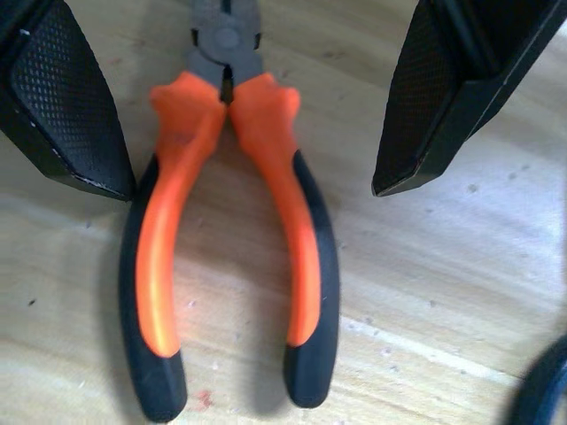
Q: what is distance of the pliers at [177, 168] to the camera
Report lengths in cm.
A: 9.4 centimetres
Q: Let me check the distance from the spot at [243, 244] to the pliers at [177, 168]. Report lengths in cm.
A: 3.0 centimetres
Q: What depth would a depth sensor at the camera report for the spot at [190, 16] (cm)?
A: 11.6 centimetres
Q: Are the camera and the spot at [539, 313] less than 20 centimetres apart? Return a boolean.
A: True
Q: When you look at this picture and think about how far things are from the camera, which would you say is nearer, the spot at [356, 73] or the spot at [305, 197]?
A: The spot at [305, 197]
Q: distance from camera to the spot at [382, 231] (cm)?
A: 11.3 centimetres
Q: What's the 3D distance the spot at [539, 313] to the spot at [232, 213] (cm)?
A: 10.8 centimetres
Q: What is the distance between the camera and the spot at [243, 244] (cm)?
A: 10.6 centimetres
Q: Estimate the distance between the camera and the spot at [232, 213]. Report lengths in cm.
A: 10.7 centimetres
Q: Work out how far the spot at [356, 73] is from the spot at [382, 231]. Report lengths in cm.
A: 5.6 centimetres
